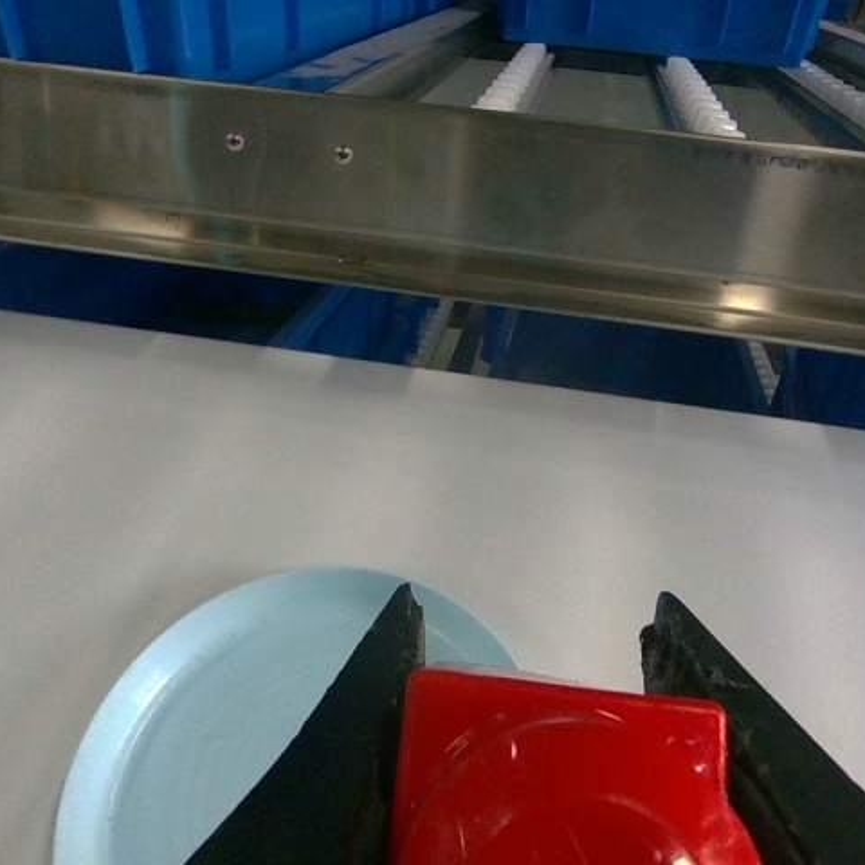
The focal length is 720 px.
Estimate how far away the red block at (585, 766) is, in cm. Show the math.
Real span ≈ 3.1 cm
Opposite edges: (397, 766), (727, 766)
Span in the image = 727 - 397 = 330 px
Depth = focal length * real span / span in the image = 720 * 3.1 / 330 = 6.8 cm
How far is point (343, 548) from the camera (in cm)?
37.2
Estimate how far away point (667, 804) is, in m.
0.062
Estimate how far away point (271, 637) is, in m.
0.328
